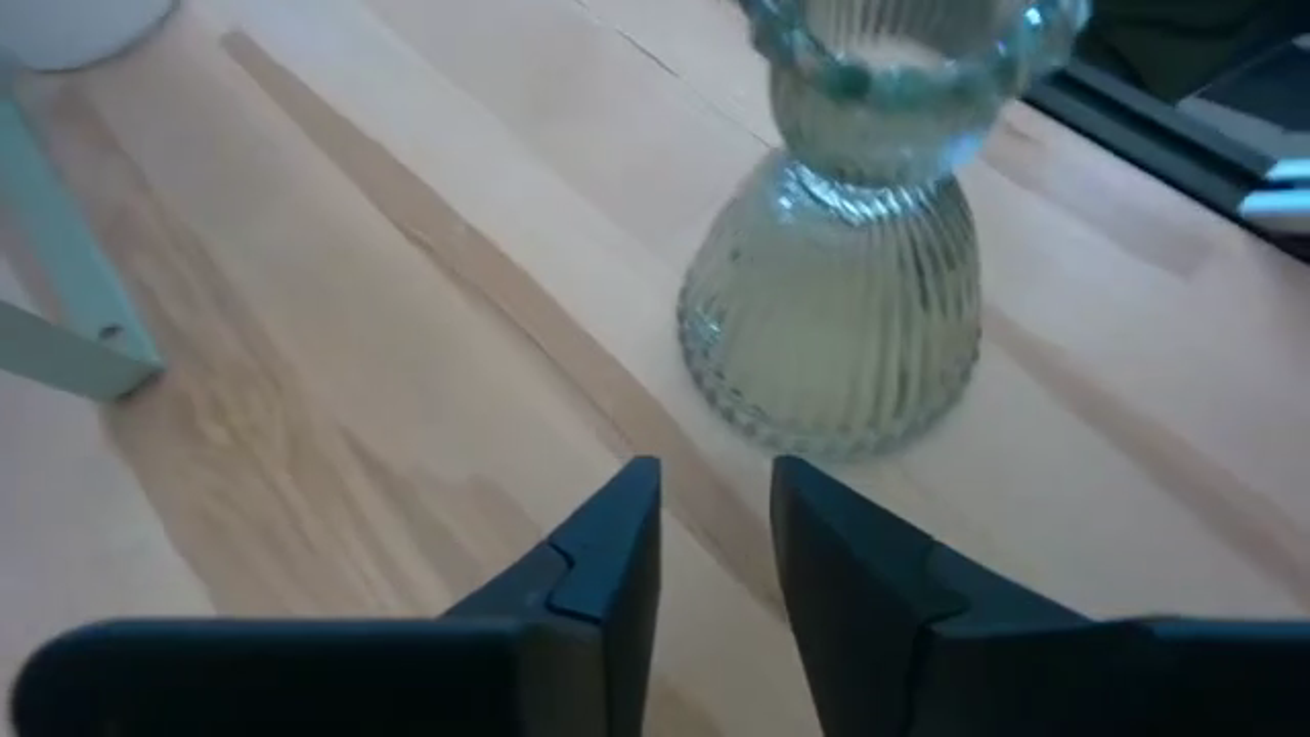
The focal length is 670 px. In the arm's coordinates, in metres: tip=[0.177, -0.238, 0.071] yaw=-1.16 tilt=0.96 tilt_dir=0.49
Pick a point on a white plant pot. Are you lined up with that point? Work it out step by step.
White plant pot: pixel (62, 33)
Spot straight below the gripper: (730, 580)
Offset right in the picture ~ -0.222 m
Offset up in the picture ~ 0.186 m
Picture right, in the arm's axes = (cos(yaw), sin(yaw)) = (cos(-1.16), sin(-1.16)) = (0.399, -0.917)
Picture up, in the arm's axes = (-sin(yaw), cos(yaw)) = (0.917, 0.399)
Move = offset right * picture right + offset up * picture up = -0.222 * (0.399, -0.917) + 0.186 * (0.917, 0.399) = (0.082, 0.278) m
New position = tip + move = (0.177, -0.238) + (0.082, 0.278) = (0.259, 0.040) m
Length of the move = sqrt(0.082**2 + 0.278**2) = 0.290 m
Lined up (within 0.02 m)? 0.290 >= 0.02, so no
